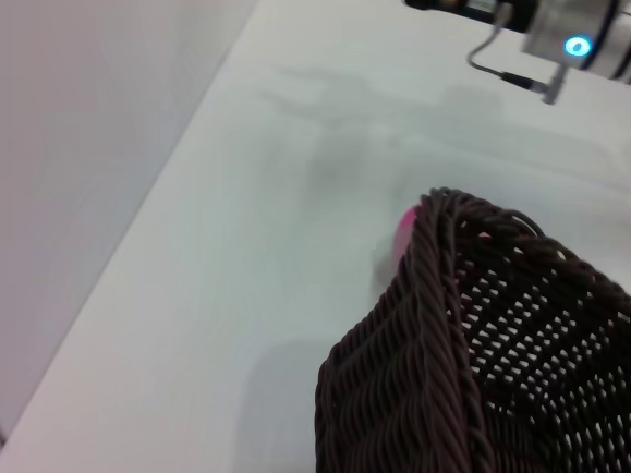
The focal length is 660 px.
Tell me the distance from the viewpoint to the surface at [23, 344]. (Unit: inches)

14.3 inches

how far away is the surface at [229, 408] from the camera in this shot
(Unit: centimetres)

39.3 centimetres

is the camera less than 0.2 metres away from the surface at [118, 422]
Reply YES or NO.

NO

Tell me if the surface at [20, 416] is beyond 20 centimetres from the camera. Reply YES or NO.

YES

